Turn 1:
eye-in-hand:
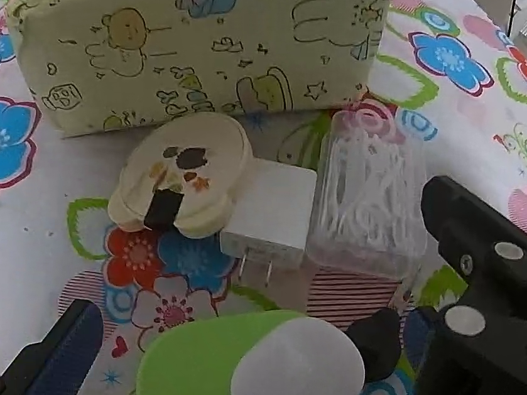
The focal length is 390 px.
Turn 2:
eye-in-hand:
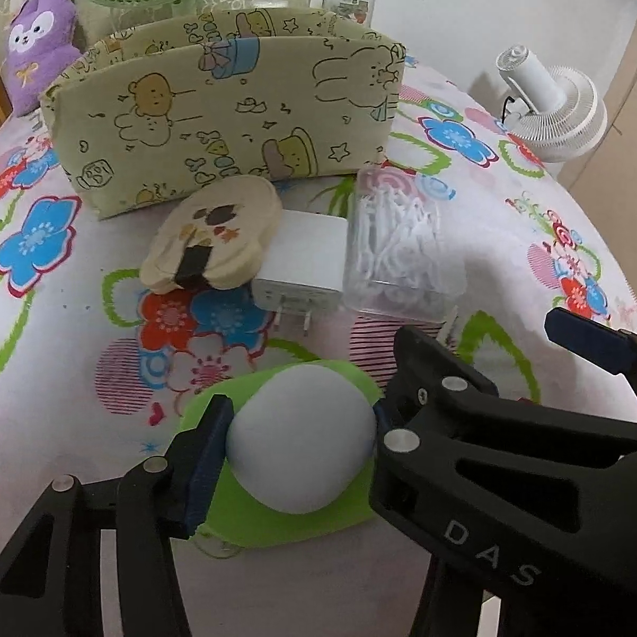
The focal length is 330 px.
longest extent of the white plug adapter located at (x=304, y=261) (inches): 2
